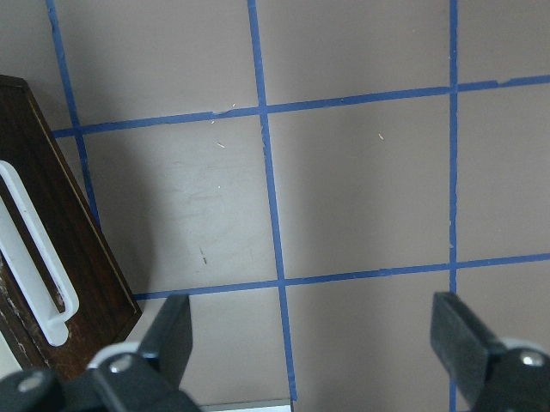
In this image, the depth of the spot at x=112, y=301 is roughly 50.6 cm.
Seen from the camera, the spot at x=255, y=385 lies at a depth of 59.7 cm.
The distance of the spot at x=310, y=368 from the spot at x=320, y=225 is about 22.0 cm.
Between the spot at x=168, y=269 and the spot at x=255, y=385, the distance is 21.8 cm.
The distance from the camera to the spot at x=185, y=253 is 54.8 cm.
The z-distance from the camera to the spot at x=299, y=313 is 56.9 cm.
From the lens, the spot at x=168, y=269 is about 55.3 cm away.
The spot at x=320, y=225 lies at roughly 53.9 cm from the camera.
